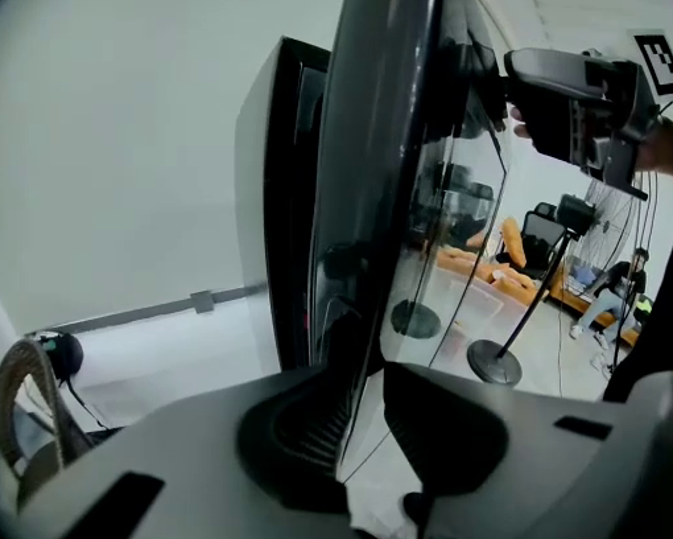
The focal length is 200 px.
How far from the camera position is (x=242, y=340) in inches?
26.31

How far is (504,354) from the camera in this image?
0.969 metres

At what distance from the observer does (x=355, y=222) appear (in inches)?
3.10

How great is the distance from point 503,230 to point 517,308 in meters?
0.762

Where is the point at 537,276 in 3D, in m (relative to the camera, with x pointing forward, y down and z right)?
(1.380, 0.075, 1.969)

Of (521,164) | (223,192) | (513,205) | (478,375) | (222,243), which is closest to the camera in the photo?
(223,192)

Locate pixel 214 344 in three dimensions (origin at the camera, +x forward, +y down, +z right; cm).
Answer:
(63.0, 25.5, -42.9)

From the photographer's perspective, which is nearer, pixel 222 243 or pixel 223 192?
pixel 223 192

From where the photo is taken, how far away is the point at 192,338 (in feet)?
2.034

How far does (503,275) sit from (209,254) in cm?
192.9

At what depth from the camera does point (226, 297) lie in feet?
2.555

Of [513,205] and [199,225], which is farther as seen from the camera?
[513,205]

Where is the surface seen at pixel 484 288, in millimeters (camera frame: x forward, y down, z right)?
(1355, 161, 1208)

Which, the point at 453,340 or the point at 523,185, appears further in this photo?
the point at 523,185

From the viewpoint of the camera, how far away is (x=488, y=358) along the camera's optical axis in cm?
95.9

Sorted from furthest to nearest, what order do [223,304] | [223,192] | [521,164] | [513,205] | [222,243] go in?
[513,205] > [521,164] > [223,304] > [222,243] > [223,192]

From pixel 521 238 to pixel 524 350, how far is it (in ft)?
4.092

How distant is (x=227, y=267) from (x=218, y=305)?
176 millimetres

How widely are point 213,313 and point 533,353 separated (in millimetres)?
2063

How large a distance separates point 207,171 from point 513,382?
175.1cm

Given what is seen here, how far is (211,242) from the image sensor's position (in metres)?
0.640

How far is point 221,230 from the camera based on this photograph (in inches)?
25.08

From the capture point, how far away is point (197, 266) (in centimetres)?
64.9
